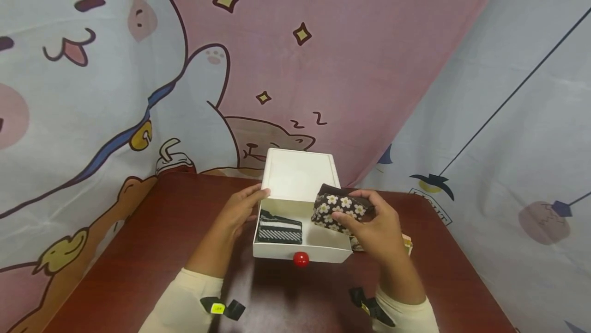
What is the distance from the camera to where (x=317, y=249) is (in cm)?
41.1

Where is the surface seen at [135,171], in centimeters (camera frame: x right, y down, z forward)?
(-40.2, 1.1, 56.8)

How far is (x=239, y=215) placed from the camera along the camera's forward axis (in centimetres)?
41.1

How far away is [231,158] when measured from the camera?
742mm

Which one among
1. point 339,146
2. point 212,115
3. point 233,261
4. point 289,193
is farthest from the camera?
point 339,146

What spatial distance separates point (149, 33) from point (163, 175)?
496 mm

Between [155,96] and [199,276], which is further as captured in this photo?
[155,96]

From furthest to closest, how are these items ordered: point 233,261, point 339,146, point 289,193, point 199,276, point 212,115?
1. point 339,146
2. point 212,115
3. point 233,261
4. point 289,193
5. point 199,276

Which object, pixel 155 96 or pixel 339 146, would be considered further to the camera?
pixel 339 146

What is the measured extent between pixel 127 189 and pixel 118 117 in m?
0.21

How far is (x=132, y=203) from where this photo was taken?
60.9 centimetres

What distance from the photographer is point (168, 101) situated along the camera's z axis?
1.983ft

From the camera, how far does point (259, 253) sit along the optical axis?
1.338 ft

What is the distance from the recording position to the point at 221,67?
52.5 cm

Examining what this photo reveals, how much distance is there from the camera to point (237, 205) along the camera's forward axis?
0.42 m

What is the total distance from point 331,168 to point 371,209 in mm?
218

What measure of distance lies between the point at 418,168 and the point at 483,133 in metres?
0.21

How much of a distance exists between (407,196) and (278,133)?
0.59 metres

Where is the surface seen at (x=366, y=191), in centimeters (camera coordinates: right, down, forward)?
(13.7, 4.7, 38.5)

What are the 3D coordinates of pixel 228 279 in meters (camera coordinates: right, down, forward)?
(-0.147, 0.297, 0.522)

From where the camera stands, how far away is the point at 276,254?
410mm

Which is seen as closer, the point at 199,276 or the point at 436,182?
the point at 199,276

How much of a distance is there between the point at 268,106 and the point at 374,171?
456 mm
